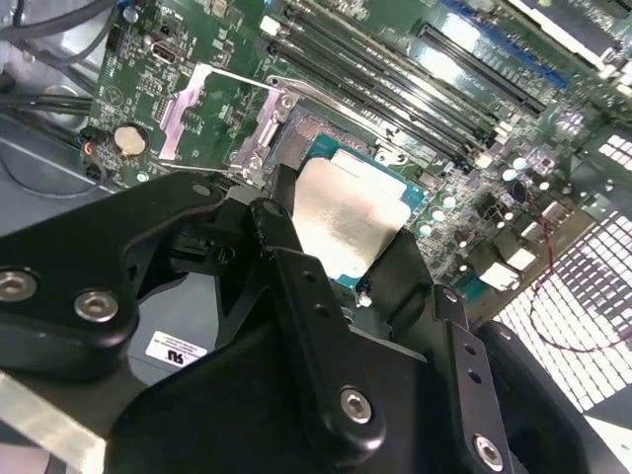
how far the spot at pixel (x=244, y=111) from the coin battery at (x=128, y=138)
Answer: approx. 7.9 centimeters
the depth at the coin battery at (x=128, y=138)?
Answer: approx. 25.6 centimeters
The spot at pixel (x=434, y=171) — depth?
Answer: approx. 26.5 centimeters
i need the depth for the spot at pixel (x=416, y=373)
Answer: approx. 8.6 centimeters
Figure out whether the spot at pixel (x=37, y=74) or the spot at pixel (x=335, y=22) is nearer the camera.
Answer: the spot at pixel (x=335, y=22)
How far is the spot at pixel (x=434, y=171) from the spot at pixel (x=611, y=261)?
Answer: approx. 11.4 centimeters
